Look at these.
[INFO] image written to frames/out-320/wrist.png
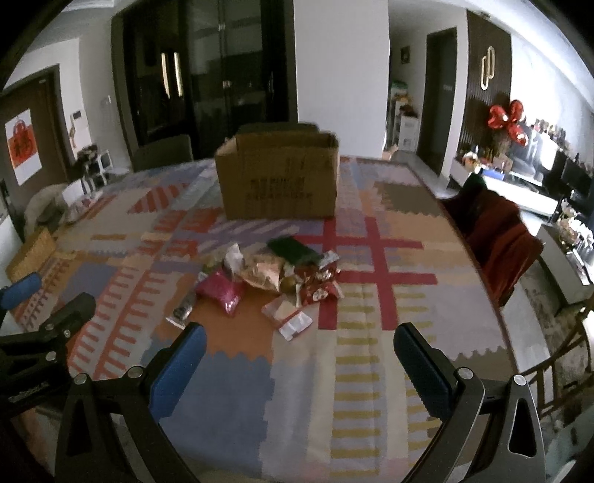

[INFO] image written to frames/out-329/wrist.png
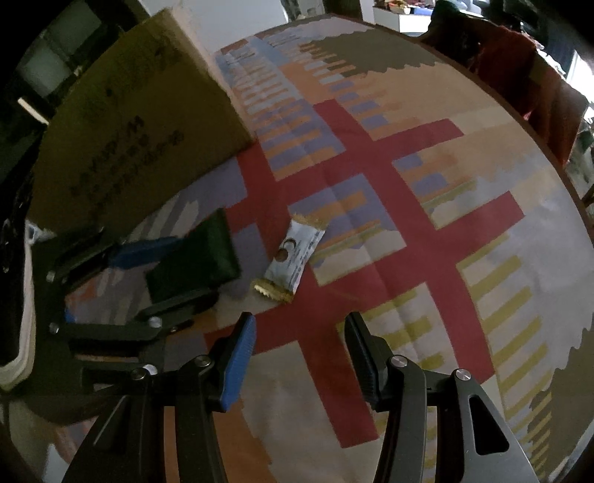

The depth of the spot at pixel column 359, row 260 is 0.138 meters.
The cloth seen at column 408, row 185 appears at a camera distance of 0.143 meters.
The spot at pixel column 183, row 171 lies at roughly 0.177 meters from the camera.
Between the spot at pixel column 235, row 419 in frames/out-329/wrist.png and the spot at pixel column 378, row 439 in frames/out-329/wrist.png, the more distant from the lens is the spot at pixel column 235, row 419 in frames/out-329/wrist.png.
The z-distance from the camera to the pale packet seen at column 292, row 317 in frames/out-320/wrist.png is 0.292 meters.
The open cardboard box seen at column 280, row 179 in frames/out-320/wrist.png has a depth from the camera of 0.403 meters.
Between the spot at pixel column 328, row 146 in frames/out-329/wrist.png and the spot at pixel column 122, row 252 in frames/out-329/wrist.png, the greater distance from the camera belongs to the spot at pixel column 328, row 146 in frames/out-329/wrist.png.
